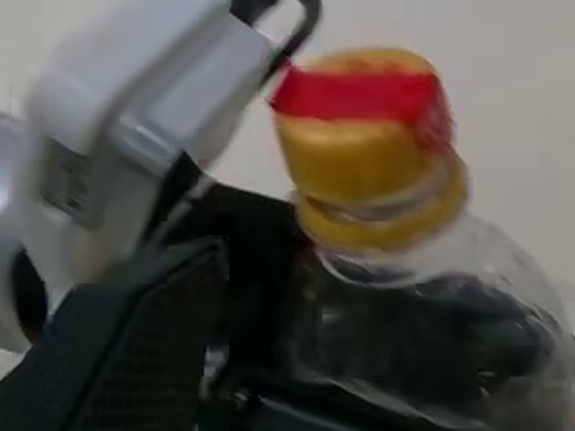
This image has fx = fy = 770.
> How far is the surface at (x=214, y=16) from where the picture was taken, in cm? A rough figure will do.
about 16 centimetres
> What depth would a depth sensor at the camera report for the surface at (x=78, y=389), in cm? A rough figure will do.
about 7 centimetres
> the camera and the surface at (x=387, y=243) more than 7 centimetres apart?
yes
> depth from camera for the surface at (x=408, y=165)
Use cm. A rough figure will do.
about 13 centimetres
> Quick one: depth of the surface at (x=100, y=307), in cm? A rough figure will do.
about 8 centimetres
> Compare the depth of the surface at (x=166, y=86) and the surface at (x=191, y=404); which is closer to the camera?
the surface at (x=191, y=404)
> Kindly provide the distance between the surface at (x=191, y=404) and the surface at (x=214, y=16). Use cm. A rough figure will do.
about 10 centimetres
